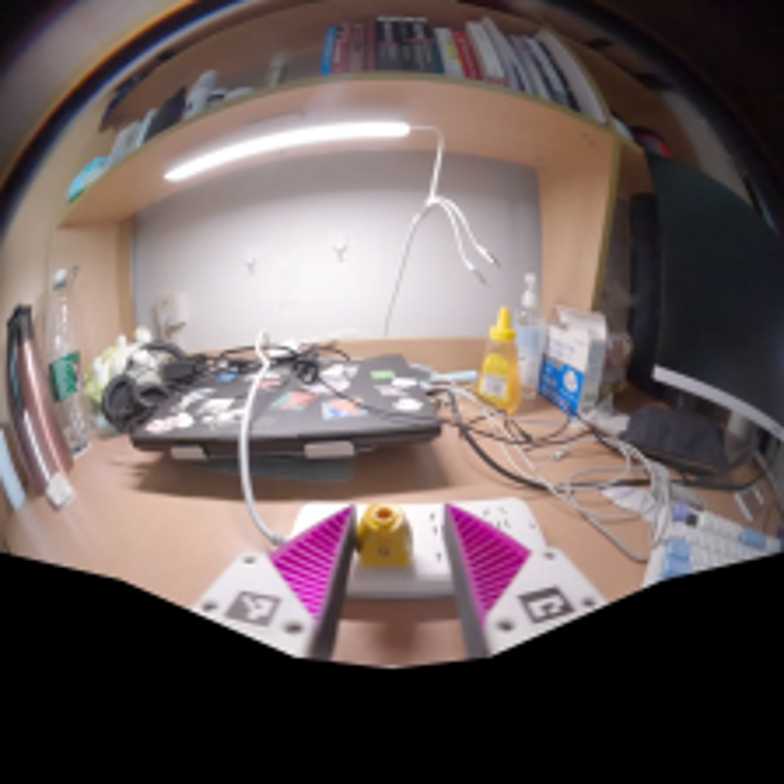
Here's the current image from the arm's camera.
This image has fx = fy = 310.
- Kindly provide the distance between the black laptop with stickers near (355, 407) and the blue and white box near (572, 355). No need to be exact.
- My estimate is 33 cm.
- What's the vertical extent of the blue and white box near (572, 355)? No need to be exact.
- It stands 14 cm high.
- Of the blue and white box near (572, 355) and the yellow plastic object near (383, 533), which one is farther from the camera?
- Looks like the blue and white box.
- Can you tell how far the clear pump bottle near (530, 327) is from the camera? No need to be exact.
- Roughly 44 cm.
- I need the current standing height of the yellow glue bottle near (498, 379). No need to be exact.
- It's 12 cm tall.
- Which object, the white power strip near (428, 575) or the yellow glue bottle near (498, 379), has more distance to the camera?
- Farther: the yellow glue bottle
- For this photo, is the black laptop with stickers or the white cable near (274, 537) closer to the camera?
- That would be the white cable.
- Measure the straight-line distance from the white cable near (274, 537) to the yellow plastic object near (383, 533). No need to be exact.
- roughly 10 cm
